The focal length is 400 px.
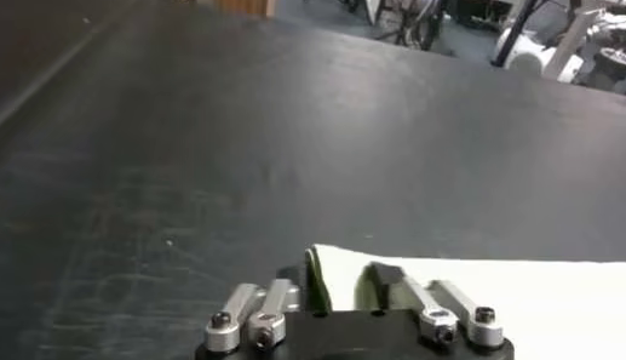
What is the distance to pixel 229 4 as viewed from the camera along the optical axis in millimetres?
1015

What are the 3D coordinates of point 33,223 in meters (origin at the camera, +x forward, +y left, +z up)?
(0.215, 0.149, -0.023)

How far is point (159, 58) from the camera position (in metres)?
0.376

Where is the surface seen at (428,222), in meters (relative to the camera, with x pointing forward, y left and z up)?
(0.286, -0.084, -0.031)

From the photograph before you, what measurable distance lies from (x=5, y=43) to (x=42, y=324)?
11.07 inches

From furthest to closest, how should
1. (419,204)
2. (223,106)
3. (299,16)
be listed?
(299,16) > (223,106) > (419,204)

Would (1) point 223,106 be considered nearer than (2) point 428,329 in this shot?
No

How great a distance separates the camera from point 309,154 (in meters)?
0.315

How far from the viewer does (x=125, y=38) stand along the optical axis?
392 millimetres

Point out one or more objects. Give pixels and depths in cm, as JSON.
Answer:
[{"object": "shirt", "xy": [541, 306], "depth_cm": 25.6}]

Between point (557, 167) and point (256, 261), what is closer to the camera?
point (256, 261)

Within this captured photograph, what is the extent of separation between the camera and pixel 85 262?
204mm

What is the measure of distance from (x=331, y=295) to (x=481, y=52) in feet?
10.833

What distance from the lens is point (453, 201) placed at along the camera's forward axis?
312mm

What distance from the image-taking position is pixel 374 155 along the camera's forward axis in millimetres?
334

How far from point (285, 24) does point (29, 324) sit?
42.4cm

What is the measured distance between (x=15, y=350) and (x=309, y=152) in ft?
0.703

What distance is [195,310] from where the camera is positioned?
0.198 metres
